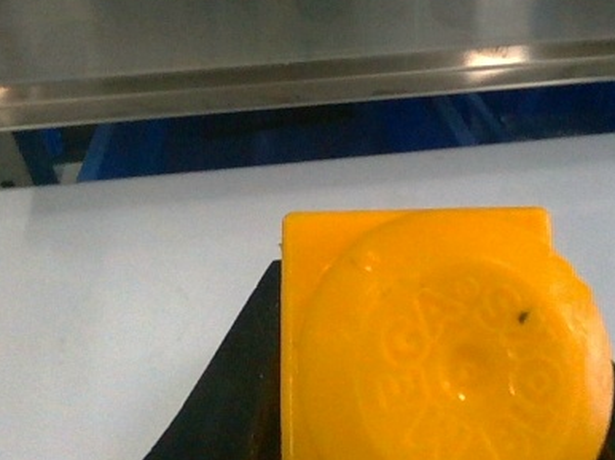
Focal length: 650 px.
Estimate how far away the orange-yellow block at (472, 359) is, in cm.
6.8
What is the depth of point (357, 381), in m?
0.063
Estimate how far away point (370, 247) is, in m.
0.069
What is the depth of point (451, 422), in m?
0.060
